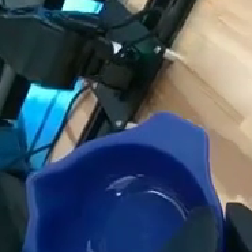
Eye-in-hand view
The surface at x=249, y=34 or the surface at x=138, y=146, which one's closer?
The nearer to the camera, of the surface at x=138, y=146 and the surface at x=249, y=34, is the surface at x=138, y=146.
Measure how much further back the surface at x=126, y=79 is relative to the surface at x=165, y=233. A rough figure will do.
The difference in camera distance, the surface at x=126, y=79 minus the surface at x=165, y=233, is 446 millimetres.
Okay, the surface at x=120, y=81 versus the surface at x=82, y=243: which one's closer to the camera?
Comparing how far the surface at x=120, y=81 and the surface at x=82, y=243 are from the camera, the nearer is the surface at x=82, y=243.
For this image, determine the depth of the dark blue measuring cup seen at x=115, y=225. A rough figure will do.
Measured from the camera, the dark blue measuring cup seen at x=115, y=225 is 124 millimetres away.
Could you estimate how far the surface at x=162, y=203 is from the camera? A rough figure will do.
From the viewpoint of this photo, the surface at x=162, y=203 is 119 millimetres away.
